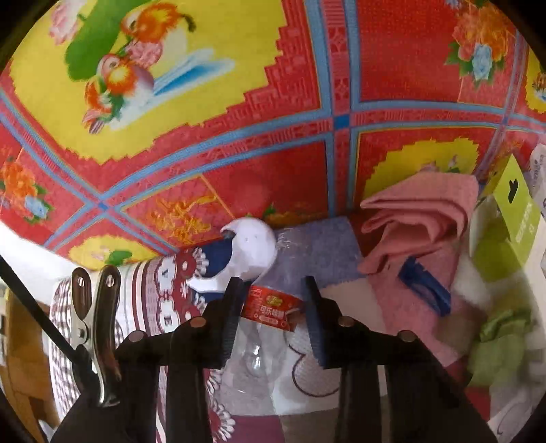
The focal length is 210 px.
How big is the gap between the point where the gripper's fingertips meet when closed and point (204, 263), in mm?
52

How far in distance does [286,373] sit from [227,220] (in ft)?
0.316

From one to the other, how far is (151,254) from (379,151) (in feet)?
0.556

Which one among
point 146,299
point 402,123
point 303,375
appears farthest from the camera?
point 146,299

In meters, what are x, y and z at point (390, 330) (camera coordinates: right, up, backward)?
(0.066, -0.058, -0.096)

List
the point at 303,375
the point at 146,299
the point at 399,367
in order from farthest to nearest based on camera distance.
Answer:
the point at 146,299 → the point at 303,375 → the point at 399,367

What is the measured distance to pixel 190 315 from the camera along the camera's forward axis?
126 mm

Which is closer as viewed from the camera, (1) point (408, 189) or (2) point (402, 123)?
(2) point (402, 123)

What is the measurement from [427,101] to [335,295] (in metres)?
0.114

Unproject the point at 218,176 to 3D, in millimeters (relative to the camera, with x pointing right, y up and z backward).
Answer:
(-24, 23, -90)

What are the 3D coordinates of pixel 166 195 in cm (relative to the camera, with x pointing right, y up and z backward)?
(-5.3, 1.6, -9.3)

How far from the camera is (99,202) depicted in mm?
83

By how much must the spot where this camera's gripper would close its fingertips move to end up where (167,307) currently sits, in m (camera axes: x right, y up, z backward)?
(-0.078, -0.021, -0.003)

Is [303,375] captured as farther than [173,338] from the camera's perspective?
Yes

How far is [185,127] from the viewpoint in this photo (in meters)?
0.064

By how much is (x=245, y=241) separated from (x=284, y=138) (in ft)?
0.226

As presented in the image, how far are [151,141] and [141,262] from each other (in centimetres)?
12.8

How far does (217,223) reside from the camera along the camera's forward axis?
0.406 feet

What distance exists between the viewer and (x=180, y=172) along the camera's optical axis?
0.272 ft

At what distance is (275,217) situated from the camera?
0.128m

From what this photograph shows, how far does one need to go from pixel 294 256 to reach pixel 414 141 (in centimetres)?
9.7

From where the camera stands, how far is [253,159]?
0.281ft

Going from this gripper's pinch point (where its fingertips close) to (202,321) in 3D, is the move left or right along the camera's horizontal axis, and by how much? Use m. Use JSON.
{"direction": "left", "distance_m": 0.029}

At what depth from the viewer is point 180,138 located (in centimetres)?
6.8

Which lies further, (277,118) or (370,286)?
(370,286)

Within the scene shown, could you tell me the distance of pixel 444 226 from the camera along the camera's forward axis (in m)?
0.109

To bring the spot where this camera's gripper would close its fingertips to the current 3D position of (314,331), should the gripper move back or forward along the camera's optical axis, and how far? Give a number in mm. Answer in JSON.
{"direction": "back", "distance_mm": 50}
